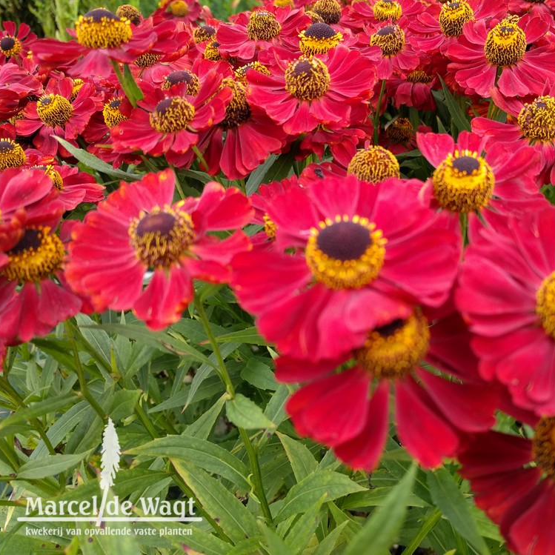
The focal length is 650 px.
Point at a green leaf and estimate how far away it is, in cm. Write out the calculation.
Location: (198, 456)
Edges: (127, 450), (248, 471)
Size in pixels = sqrt((248 - 127)**2 + (471 - 450)**2) = 123 px
Physical size ~ 3.8 cm
Depth = focal length * physical size / size in pixels = 650 * 3.8 / 123 = 20.1 cm
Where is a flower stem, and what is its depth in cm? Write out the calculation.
Location: (82, 373)
Edges: (65, 321), (104, 422)
Size in pixels = sqrt((104 - 65)**2 + (422 - 321)**2) = 108 px
Physical size ~ 3.1 cm
Depth = focal length * physical size / size in pixels = 650 * 3.1 / 108 = 18.7 cm
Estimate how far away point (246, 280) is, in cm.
15.2
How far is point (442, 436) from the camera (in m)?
0.14
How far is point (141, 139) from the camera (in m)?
0.23
